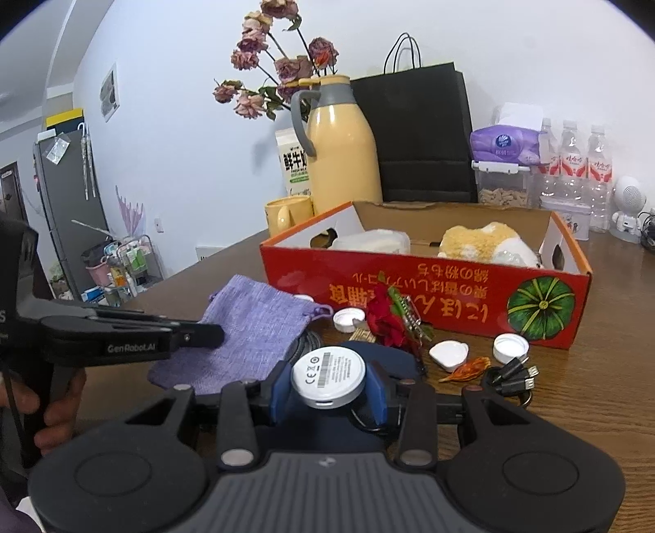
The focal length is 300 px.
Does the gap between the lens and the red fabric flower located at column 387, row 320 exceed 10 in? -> no
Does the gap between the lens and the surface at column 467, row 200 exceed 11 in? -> yes
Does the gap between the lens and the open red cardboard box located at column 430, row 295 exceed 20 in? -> no
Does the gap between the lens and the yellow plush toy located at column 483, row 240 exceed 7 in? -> yes
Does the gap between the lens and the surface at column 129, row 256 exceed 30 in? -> yes
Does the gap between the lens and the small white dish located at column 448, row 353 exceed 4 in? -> yes
